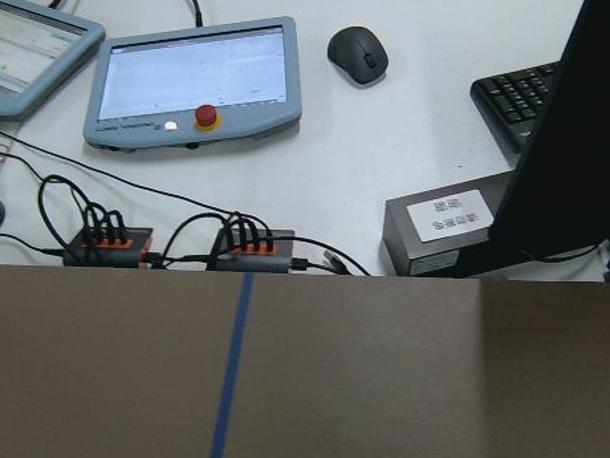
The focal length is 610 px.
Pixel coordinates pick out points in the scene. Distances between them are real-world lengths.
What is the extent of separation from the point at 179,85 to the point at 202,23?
0.165 m

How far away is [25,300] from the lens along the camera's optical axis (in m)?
0.619

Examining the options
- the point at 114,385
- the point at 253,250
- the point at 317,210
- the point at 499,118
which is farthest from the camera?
the point at 499,118

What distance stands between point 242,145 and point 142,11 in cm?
35.2

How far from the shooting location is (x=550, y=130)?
0.416 meters

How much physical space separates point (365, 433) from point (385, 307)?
0.397 ft

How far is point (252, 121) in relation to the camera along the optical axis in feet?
2.573

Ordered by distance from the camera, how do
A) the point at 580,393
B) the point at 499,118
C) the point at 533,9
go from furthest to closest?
the point at 533,9
the point at 499,118
the point at 580,393

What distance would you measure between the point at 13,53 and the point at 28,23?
7.5 cm

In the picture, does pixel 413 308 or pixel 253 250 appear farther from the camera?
pixel 253 250

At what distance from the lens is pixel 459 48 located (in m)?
0.903

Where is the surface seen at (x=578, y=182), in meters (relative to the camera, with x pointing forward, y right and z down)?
(0.479, 0.208, -0.035)

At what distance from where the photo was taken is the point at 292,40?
86.9cm

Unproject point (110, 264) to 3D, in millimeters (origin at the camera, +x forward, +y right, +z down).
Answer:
(657, -212, 39)

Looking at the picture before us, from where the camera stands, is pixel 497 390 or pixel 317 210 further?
pixel 317 210

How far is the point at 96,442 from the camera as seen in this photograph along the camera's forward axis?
20.48 inches

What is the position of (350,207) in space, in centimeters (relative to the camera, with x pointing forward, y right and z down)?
(73.8, 5.4, -2.5)

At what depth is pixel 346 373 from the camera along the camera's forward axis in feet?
1.756

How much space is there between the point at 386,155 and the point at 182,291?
33.5 cm

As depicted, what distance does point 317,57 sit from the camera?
2.977 feet

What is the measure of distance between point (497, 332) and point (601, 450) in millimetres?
120

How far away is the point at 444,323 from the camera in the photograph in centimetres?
55.5

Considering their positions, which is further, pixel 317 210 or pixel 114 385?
pixel 317 210
